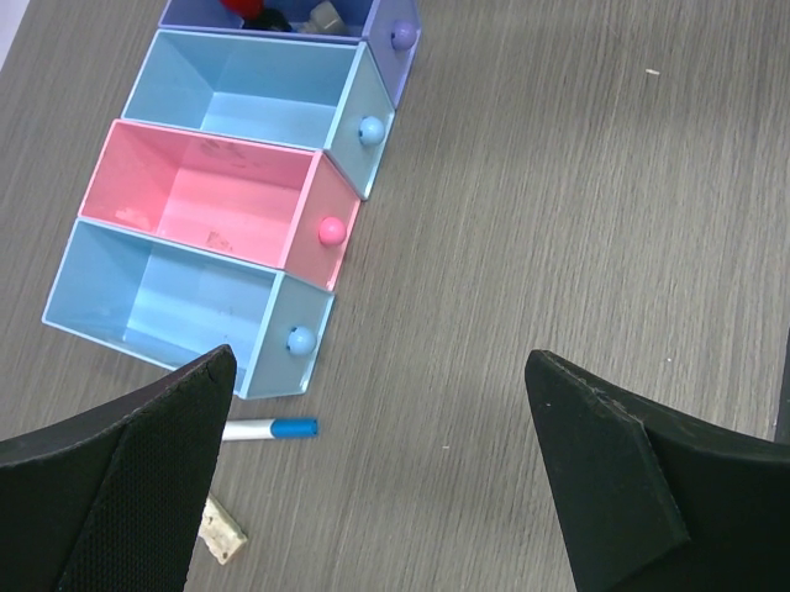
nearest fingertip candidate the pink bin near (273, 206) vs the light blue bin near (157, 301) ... The pink bin
